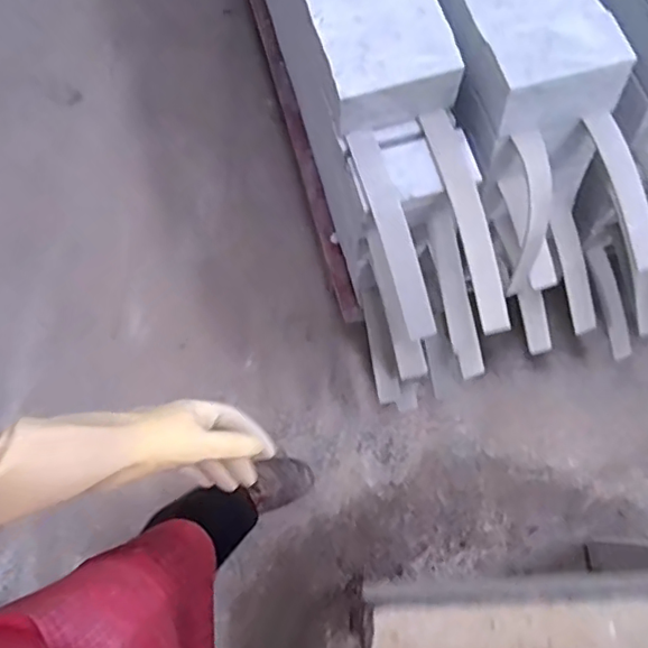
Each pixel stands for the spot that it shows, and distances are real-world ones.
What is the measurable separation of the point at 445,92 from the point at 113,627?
2.298 feet

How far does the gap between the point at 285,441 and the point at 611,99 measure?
83.4 centimetres

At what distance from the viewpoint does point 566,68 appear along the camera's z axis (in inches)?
29.33

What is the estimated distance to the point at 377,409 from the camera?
127.3cm

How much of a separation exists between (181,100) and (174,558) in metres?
1.200

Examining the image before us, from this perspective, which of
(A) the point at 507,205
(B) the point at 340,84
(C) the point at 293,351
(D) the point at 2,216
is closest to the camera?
(B) the point at 340,84

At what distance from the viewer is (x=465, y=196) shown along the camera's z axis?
0.800 meters

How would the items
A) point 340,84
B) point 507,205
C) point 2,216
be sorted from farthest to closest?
point 2,216
point 507,205
point 340,84

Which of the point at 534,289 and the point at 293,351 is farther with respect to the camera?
the point at 293,351

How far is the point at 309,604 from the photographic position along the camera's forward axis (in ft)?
3.920

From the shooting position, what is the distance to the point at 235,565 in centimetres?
120.0

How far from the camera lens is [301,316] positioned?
1.339 metres

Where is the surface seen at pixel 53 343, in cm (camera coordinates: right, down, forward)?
(-58.6, 4.3, 136.2)

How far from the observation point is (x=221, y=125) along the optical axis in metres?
1.508

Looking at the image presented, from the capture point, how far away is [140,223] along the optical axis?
1.495 m

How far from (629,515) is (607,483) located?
0.241 feet

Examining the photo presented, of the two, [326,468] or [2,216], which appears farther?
[2,216]

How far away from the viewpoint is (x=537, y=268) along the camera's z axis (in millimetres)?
874

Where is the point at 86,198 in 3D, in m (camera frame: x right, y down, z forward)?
(-0.601, -0.316, 1.600)

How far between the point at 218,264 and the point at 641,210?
87.0 centimetres

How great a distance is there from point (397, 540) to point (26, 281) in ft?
3.371

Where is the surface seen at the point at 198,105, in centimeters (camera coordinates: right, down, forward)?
(-30.4, -53.1, 154.0)

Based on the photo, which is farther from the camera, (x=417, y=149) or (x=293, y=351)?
(x=293, y=351)
